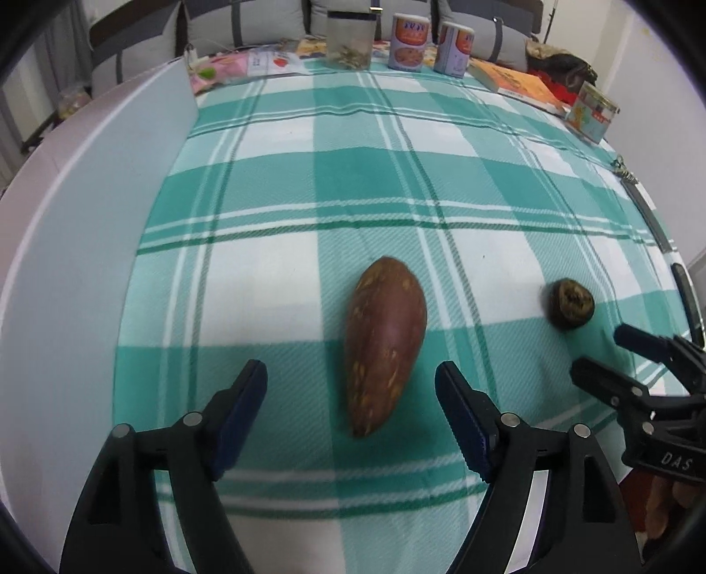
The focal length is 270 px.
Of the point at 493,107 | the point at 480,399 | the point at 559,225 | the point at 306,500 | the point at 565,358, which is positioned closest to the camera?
the point at 480,399

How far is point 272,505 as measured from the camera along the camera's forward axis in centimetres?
10.4

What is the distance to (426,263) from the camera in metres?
0.172

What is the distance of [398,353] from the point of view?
11.5cm

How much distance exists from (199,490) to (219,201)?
0.674 ft

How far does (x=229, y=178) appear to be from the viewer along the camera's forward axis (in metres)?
0.208

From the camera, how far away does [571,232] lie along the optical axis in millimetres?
200

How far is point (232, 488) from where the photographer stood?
4.20 inches

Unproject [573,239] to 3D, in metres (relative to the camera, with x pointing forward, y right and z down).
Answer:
(0.195, 0.217, -0.051)

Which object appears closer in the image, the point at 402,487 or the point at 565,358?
the point at 402,487

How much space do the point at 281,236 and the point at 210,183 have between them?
0.101 m

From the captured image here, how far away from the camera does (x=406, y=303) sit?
124 millimetres

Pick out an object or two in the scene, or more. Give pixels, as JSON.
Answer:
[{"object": "small printed box", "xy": [593, 112]}, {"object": "orange book", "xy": [516, 81]}]

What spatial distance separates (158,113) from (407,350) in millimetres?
305

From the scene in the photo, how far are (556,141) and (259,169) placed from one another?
44.8 cm

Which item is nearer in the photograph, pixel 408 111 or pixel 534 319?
pixel 534 319

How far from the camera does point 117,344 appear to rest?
13.8 cm

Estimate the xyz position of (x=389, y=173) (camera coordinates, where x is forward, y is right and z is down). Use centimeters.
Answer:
(21.3, 3.4, -10.0)
